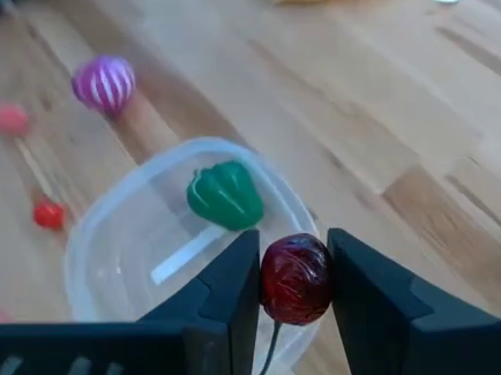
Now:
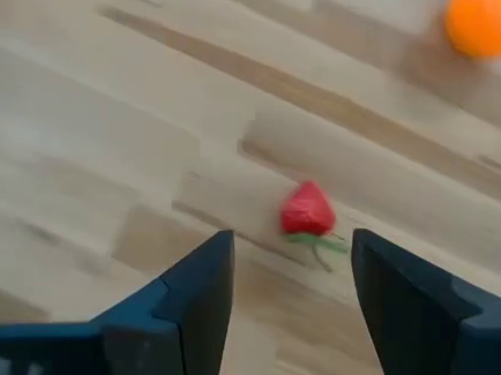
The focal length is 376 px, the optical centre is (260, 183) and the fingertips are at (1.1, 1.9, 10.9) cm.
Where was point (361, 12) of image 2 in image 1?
out of view
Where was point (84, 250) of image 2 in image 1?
[363, 185]
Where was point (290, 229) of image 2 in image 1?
out of view
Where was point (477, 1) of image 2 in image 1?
out of view
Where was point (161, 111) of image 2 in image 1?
[460, 105]
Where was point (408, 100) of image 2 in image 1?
out of view
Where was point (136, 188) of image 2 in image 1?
[420, 153]
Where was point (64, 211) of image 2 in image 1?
[358, 152]
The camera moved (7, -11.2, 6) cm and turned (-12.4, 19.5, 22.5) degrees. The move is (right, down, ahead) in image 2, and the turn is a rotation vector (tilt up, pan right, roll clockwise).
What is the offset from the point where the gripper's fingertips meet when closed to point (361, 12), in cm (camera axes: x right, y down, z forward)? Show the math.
Same point in image 1: out of view, so can't triangulate
Depth ≈ 23.7 cm
Right of the camera = (x - centre x) · depth / focal length = (361 - 260) · 23.7 / 376 = 6.4 cm
Down from the camera = (y - centre y) · depth / focal length = (12 - 183) · 23.7 / 376 = -10.8 cm
Offset = (right, down, depth) - fingertips = (6.4, -10.8, 23.7) - (1.1, 1.9, 10.9) = (5.3, -12.7, 12.8) cm
Between the fingers? no
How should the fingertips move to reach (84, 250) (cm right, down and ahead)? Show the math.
Same point in image 1: (363, 185)
Lens distortion: small
Without the rotation = (363, 185) rotated by (12.4, -19.5, -22.5) degrees = (213, 90)
Parallax in y = 90 - 250 = -160 px
Pixels from centre = 90 - 183 = -93 px
Depth = (focal length · move down - pixels from centre · move ahead) / parallax = (376 · (-11.2) - (-93) · 6) / (-160) = (-4211.2 - (-558)) / (-160) = -3653.2 / (-160) = 22.8 cm
Right of the camera = (x - centre x) · depth / focal length = (84 - 260) · 22.8 / 376 = -10.7 cm
Down from the camera = (y - centre y) · depth / focal length = (250 - 183) · 22.8 / 376 = 4.1 cm
Offset = (right, down, depth) - fingertips = (-10.7, 4.1, 22.8) - (1.1, 1.9, 10.9) = (-11.8, 2.2, 11.9) cm
Between the fingers? no
